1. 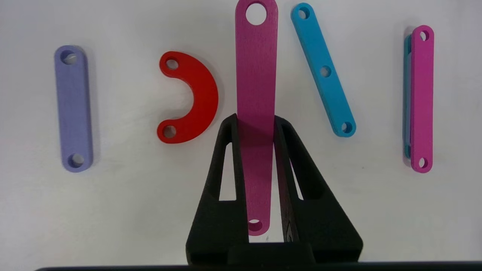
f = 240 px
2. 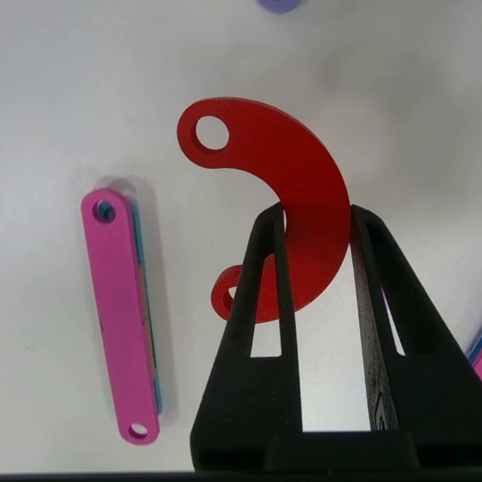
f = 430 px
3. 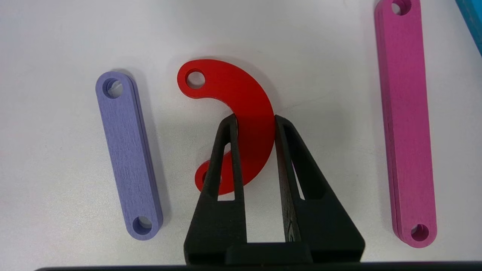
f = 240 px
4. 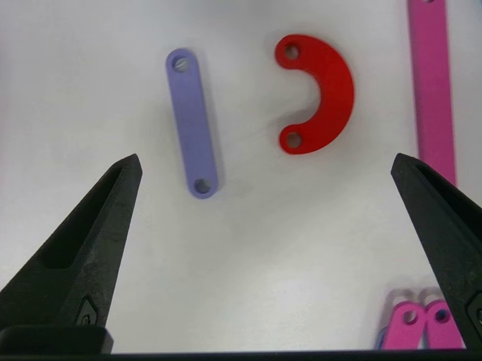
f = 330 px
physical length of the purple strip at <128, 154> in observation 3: 8.8 centimetres
